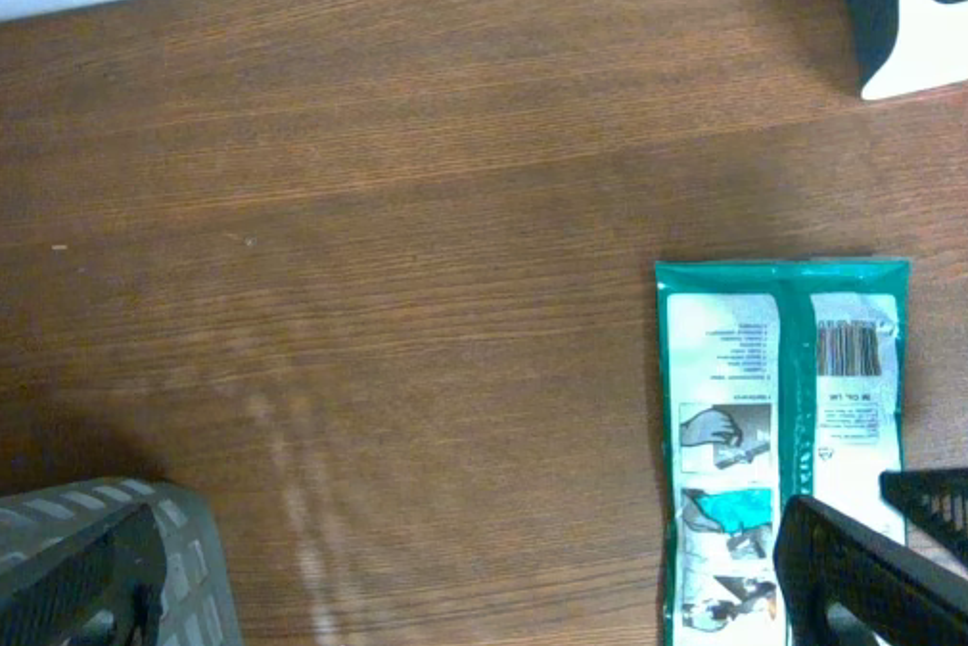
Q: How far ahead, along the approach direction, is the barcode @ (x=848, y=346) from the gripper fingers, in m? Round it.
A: 0.23 m
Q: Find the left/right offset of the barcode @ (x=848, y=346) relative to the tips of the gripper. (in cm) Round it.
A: 21 cm to the right
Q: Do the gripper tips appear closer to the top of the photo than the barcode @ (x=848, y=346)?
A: no
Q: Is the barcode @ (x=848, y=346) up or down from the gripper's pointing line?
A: down
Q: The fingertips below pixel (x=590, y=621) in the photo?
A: no
